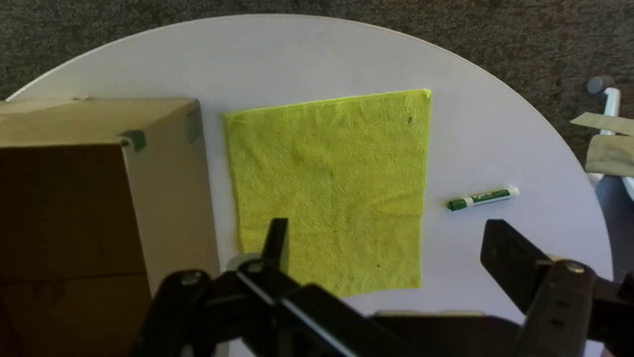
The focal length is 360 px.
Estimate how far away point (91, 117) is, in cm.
38.0
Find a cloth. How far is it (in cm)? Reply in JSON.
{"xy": [332, 178], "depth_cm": 58.8}
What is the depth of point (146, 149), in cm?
32.0
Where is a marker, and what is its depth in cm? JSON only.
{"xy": [483, 198], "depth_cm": 61.8}
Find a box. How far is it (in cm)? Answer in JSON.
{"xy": [176, 198], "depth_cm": 40.3}
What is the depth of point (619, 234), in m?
1.112
